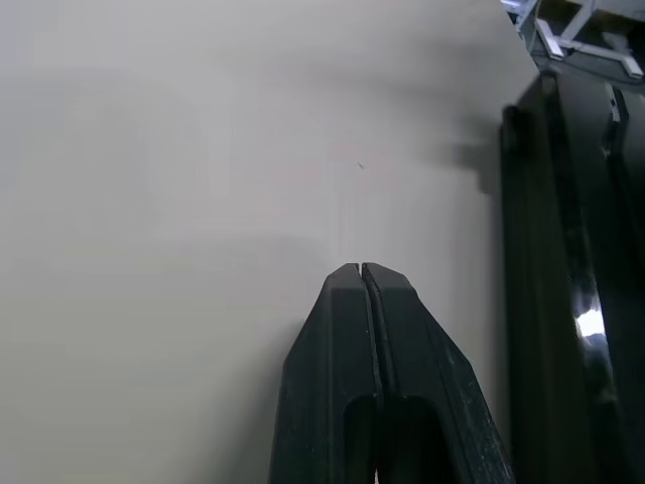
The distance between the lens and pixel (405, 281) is 8.0 cm.
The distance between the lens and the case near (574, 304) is 9.9 cm.
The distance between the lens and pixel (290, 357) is 6.8 cm.
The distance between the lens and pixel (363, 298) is 7.4 cm.
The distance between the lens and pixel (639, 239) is 11.3 cm.
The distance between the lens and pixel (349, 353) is 6.3 cm.
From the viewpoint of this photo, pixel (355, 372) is 6.0 cm away.
